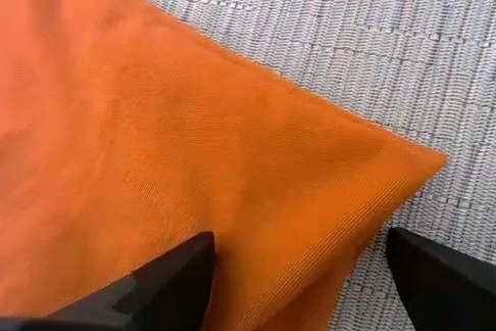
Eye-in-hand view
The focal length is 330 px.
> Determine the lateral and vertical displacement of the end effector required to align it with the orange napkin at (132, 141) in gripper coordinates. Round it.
6 centimetres to the left, then 3 centimetres up
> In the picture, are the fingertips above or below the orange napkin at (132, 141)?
below
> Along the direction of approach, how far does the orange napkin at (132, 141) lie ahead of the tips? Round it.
3 centimetres
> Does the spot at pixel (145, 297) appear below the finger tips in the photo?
yes
